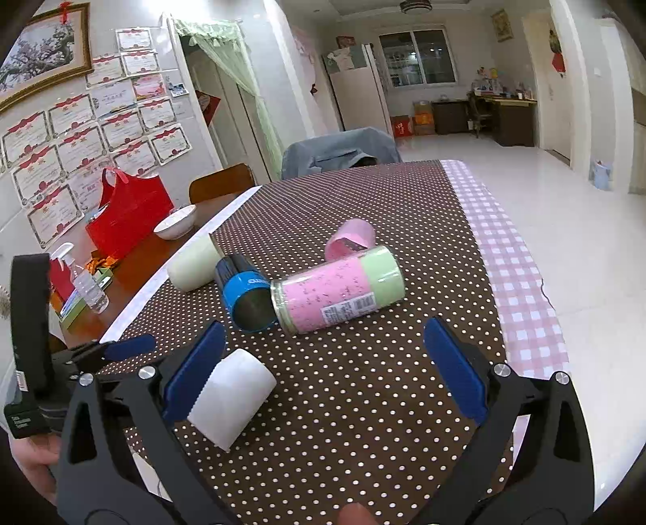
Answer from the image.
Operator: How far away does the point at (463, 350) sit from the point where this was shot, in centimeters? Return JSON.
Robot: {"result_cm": 7.7}
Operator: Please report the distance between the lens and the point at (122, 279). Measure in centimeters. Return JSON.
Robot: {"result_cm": 57.7}
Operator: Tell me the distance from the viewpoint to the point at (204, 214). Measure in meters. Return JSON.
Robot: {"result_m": 0.804}
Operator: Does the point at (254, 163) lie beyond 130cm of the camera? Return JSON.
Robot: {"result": true}
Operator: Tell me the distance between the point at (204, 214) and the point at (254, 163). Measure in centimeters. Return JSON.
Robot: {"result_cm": 178.6}
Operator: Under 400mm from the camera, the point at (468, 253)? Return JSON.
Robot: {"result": true}
